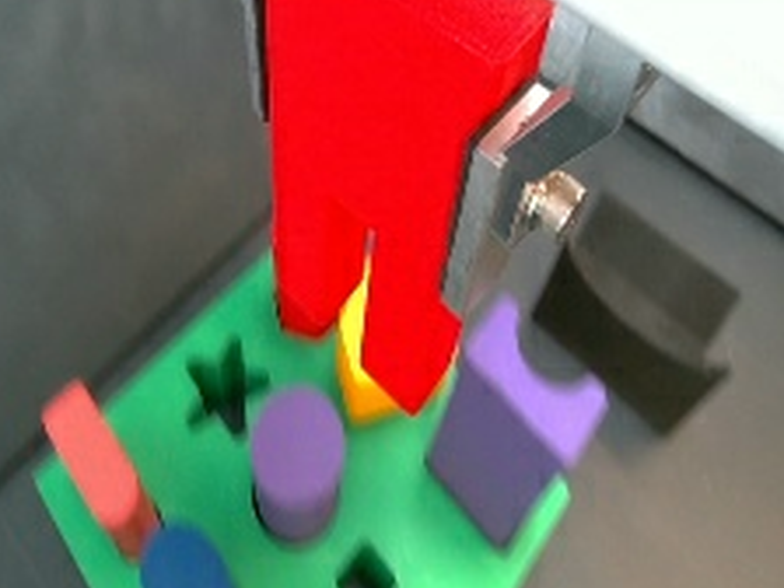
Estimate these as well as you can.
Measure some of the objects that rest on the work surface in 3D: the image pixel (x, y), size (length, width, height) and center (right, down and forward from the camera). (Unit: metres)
- black curved block: [621, 295], [0.119, 0.110, 0.065], [0.192, -0.002, 0.447] m

